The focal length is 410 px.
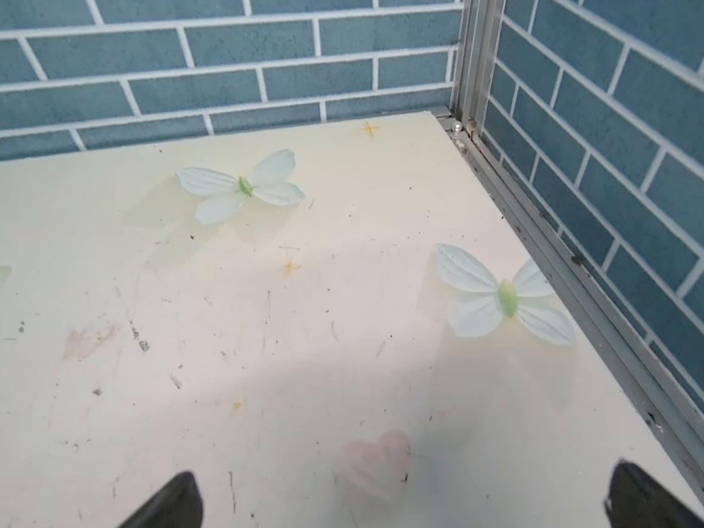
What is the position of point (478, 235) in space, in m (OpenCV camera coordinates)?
(0.107, -0.022, 0.332)

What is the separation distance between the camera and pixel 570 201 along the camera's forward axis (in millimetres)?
368

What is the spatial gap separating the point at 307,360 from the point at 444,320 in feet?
0.31

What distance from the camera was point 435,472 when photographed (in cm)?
21.6

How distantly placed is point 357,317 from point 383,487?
0.333 feet

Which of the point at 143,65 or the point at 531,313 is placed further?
the point at 143,65

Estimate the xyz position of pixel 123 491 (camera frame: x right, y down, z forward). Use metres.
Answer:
(-0.111, 0.105, 0.222)

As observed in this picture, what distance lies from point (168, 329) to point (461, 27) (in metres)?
0.41

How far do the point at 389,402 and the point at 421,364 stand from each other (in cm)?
3.1

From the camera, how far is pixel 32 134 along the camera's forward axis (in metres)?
0.44

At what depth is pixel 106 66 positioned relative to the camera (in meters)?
0.41

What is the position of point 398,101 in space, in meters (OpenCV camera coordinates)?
(0.060, -0.185, 0.493)

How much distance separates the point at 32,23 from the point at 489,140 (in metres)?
0.46

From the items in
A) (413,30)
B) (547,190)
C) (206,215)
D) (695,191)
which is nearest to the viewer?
(695,191)

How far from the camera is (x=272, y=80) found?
0.45 meters

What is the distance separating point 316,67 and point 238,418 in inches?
13.71

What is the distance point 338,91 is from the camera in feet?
1.55

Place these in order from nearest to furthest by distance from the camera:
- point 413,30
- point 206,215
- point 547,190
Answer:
point 206,215 < point 547,190 < point 413,30

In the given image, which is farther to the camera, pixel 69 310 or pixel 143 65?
pixel 143 65

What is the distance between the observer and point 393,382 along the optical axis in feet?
0.82

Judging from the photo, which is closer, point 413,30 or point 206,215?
point 206,215

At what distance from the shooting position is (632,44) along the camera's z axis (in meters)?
0.27

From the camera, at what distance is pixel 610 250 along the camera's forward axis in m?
0.33
